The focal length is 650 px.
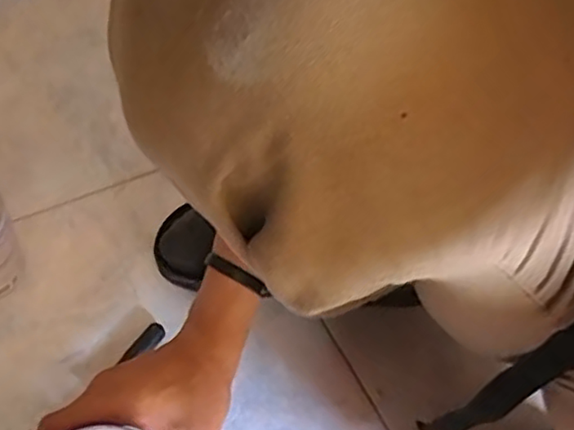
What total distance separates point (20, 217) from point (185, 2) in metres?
0.499

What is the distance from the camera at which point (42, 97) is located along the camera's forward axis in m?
0.689

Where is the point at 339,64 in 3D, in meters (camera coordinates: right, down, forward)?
(0.011, -0.034, 0.153)

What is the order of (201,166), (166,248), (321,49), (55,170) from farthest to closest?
(55,170), (166,248), (201,166), (321,49)

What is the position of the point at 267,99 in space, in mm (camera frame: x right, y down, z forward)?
(-5, -27, 160)

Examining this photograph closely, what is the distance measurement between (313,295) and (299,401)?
1.224 feet

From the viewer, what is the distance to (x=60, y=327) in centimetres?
56.2

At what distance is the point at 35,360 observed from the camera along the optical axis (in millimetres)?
541

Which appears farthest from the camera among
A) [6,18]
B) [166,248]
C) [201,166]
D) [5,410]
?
[6,18]

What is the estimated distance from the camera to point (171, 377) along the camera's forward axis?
43.5cm

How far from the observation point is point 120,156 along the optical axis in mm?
670

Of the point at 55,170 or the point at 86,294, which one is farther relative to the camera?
the point at 55,170

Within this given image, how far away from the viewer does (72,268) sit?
595mm

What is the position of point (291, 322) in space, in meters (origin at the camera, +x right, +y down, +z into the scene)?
(0.003, 0.097, 0.592)

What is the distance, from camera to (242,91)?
0.530 feet

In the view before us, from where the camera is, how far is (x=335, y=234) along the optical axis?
0.195 meters

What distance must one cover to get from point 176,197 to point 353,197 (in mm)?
484

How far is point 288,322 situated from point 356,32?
0.461 meters

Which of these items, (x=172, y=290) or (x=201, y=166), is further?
(x=172, y=290)

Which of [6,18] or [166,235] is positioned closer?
[166,235]

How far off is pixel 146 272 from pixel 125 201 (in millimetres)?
84

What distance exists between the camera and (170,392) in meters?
0.431
